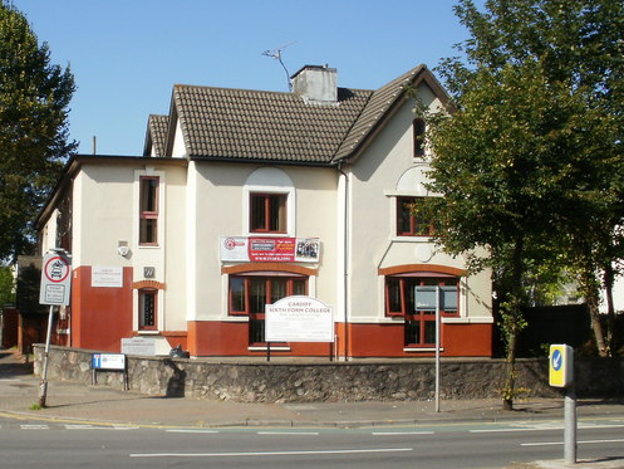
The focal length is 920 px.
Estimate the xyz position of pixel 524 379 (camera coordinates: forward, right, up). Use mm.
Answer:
(23276, 5382, -3662)

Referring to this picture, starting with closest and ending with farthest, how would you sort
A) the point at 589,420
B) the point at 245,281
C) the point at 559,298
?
the point at 589,420 < the point at 245,281 < the point at 559,298

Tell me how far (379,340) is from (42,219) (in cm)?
2143

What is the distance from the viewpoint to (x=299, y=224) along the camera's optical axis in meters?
29.0

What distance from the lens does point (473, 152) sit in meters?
20.1

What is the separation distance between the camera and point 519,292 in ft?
69.6

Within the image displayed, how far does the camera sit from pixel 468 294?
2912cm

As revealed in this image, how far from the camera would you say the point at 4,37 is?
34418mm

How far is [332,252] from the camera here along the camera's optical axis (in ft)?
95.5

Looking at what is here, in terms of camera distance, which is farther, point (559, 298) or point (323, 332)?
point (559, 298)

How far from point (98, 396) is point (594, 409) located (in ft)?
38.7

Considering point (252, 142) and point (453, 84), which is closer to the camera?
point (453, 84)

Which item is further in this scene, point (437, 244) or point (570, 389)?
point (437, 244)

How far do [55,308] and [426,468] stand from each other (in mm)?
25200

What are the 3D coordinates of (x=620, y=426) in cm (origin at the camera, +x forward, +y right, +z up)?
(1812, 610, -379)

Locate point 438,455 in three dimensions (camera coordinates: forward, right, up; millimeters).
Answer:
(13667, 1890, -3293)

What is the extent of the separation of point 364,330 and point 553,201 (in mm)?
9391

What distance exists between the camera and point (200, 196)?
28069 millimetres

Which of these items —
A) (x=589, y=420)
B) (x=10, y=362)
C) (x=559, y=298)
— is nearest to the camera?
(x=589, y=420)

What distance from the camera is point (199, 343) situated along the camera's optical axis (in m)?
27.6

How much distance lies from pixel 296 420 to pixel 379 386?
385 centimetres

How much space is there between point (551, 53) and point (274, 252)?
1016 centimetres

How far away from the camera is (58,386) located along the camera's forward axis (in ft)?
79.7
